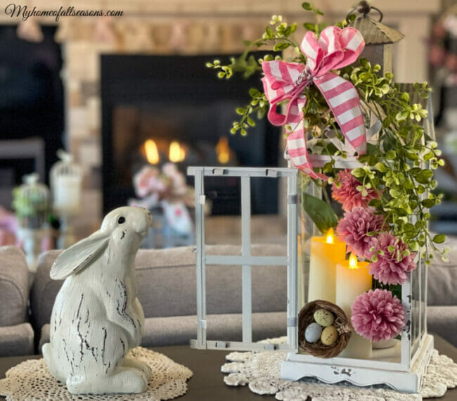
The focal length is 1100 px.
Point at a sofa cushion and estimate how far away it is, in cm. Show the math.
Pixel: (180, 283)
Endpoints: (32, 289), (285, 278)
Apparent size = sqrt((285 - 32)^2 + (289 - 278)^2) = 253 px
Real size ≈ 55.4 cm
Depth = focal length * real size / apparent size = 1100 * 55.4 / 253 = 240.9 cm
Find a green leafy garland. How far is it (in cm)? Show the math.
Pixel: (382, 159)
Endpoints: (264, 34), (447, 252)
Apparent size = sqrt((447 - 264)^2 + (252 - 34)^2) = 285 px
Real size ≈ 48.4 cm
Depth = focal length * real size / apparent size = 1100 * 48.4 / 285 = 186.8 cm
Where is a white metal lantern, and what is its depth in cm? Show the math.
Pixel: (299, 275)
Endpoints: (188, 172), (417, 389)
Apparent size = sqrt((417 - 188)^2 + (389 - 172)^2) = 315 px
Real size ≈ 56.0 cm
Depth = focal length * real size / apparent size = 1100 * 56.0 / 315 = 195.6 cm
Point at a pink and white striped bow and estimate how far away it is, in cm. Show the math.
Pixel: (326, 82)
Endpoints: (301, 169), (332, 26)
Apparent size = sqrt((332 - 301)^2 + (169 - 26)^2) = 146 px
Real size ≈ 24.7 cm
Depth = focal length * real size / apparent size = 1100 * 24.7 / 146 = 186.1 cm
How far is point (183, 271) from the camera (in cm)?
244.1
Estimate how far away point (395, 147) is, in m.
1.86
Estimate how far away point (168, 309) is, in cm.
239.8
